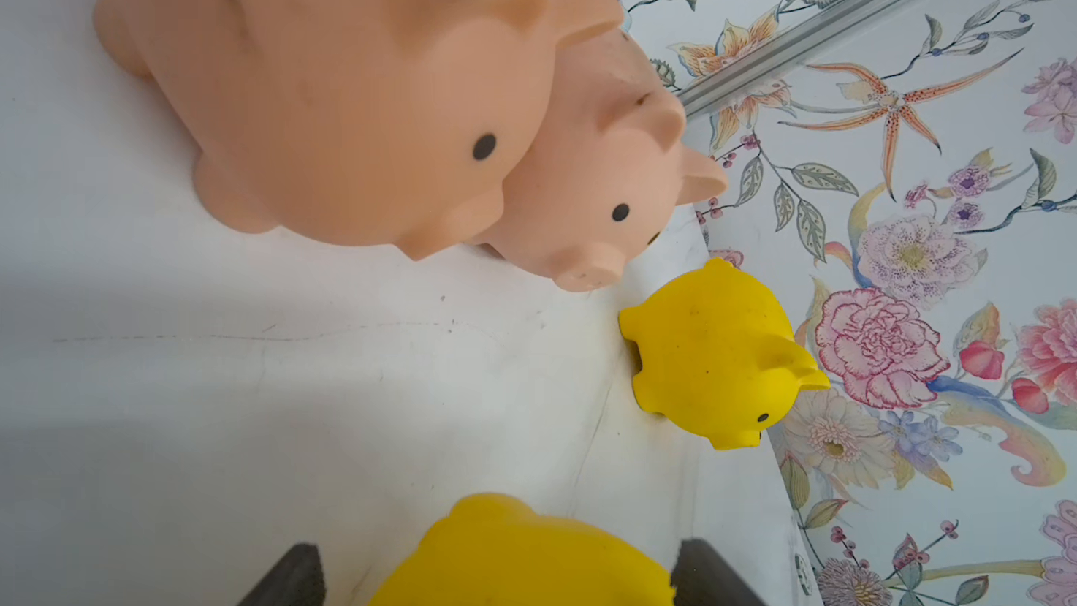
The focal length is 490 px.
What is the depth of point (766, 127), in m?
0.757
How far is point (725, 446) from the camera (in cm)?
32.5
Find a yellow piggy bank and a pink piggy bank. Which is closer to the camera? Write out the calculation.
Yellow piggy bank: at (727, 370), depth ≈ 30.3 cm
Pink piggy bank: at (605, 172), depth ≈ 18.7 cm
Depths: 18.7 < 30.3
Answer: pink piggy bank
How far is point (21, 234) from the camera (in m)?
0.106
